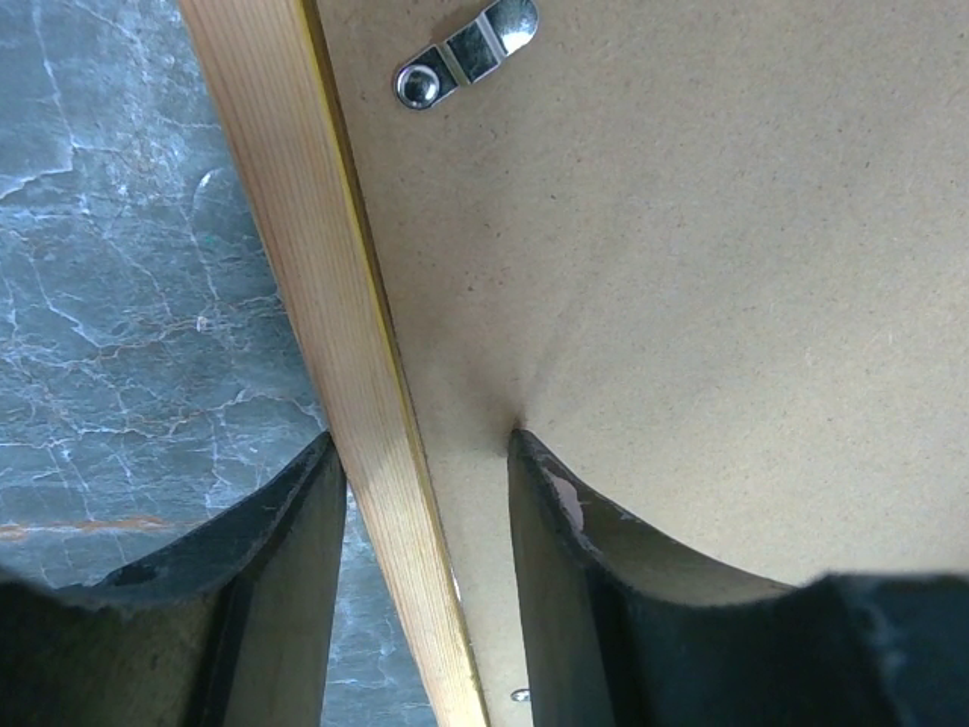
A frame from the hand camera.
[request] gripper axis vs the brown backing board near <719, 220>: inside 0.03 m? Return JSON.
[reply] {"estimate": false}
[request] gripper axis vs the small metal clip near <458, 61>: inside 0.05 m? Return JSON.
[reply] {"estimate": false}
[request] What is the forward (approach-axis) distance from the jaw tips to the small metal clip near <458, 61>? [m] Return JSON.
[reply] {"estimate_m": 0.025}
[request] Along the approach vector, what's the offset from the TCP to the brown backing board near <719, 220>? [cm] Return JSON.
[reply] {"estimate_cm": 2.4}
